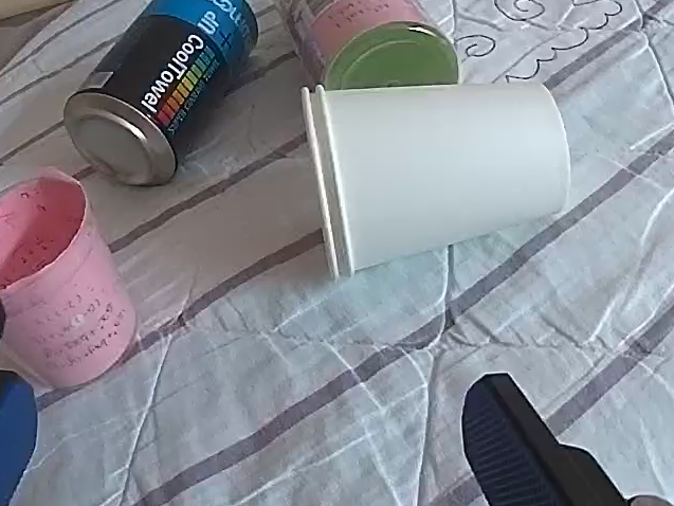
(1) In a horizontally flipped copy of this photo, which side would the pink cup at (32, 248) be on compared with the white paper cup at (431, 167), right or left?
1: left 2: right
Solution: 2: right
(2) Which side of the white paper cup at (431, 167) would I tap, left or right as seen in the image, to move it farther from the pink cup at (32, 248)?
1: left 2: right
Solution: 1: left
